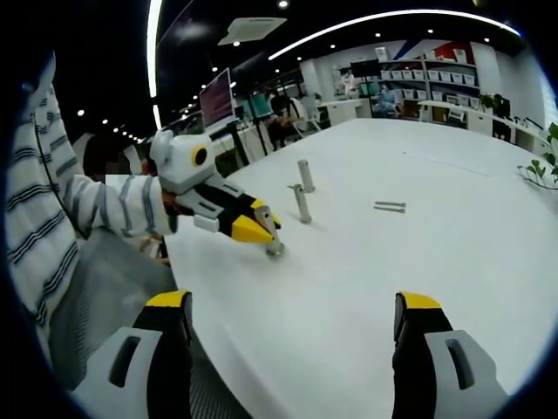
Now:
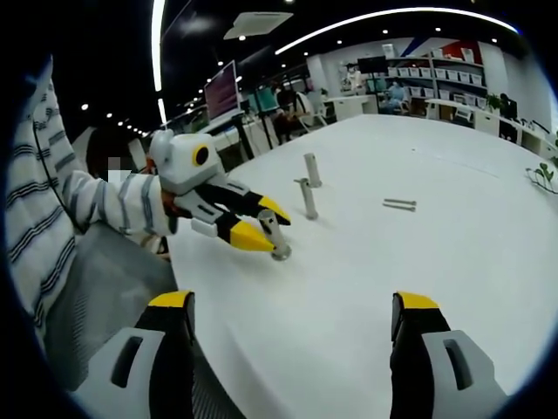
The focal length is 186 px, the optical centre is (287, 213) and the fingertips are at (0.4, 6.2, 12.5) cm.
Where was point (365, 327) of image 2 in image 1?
[361, 326]
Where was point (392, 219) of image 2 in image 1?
[384, 221]
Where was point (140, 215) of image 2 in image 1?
[142, 215]
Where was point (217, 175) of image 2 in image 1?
[214, 176]
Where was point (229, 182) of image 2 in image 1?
[225, 183]
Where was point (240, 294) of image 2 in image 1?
[238, 294]
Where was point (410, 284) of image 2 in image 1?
[406, 284]
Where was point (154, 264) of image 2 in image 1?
[154, 269]
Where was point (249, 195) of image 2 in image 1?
[243, 197]
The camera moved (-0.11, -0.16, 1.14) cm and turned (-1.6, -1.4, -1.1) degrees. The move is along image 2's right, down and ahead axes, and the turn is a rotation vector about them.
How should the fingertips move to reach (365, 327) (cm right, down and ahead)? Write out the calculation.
Same point in image 1: (361, 326)
Lens distortion: too large to triangulate
Estimated depth ≈ 13.2 cm
Right of the camera ≈ 7.0 cm
Down from the camera ≈ 10.1 cm
From the fingertips = (right, down, depth) - fingertips = (7.0, 10.1, 13.2) - (0.4, 6.2, 12.5) = (6.6, 3.9, 0.7) cm
Would the fingertips close on that exact spot? no
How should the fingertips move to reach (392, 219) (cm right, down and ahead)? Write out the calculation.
Same point in image 1: (384, 221)
Lens distortion: too large to triangulate
Estimated depth ≈ 22.9 cm
Right of the camera ≈ 14.6 cm
Down from the camera ≈ 0.8 cm
From the fingertips = (right, down, depth) - fingertips = (14.6, 0.8, 22.9) - (0.4, 6.2, 12.5) = (14.2, -5.4, 10.4) cm
Would the fingertips close on that exact spot? no
